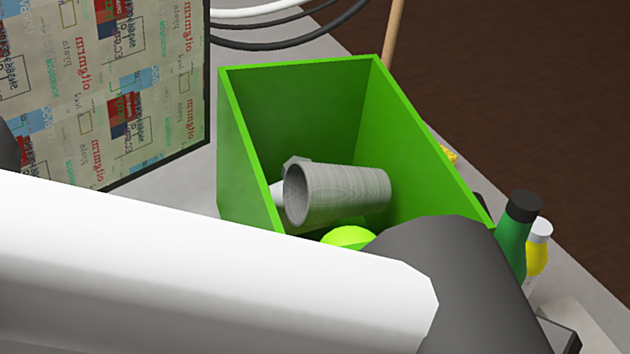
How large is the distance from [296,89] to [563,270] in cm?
42.7

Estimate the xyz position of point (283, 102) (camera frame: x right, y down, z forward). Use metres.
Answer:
(-0.040, -0.093, 0.798)

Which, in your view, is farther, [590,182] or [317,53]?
[590,182]

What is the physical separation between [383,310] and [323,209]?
385 millimetres

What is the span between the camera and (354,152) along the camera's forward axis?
2.938 feet

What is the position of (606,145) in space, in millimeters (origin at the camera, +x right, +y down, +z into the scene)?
(1155, -124, 2594)

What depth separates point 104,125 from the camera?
638mm

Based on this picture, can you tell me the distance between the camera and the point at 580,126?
2.678 m

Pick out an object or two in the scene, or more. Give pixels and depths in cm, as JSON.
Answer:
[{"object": "block", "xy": [596, 344], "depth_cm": 75.0}, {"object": "cup", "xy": [333, 192], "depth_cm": 70.7}]

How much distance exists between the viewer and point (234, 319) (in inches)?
11.69

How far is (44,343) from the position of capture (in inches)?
11.42

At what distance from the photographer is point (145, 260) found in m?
0.287

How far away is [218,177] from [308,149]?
0.410ft

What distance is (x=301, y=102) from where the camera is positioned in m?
0.807

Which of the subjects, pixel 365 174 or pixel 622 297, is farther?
pixel 622 297

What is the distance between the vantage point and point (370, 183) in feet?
2.410

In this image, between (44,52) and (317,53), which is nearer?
(44,52)

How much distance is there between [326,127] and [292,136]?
46 millimetres
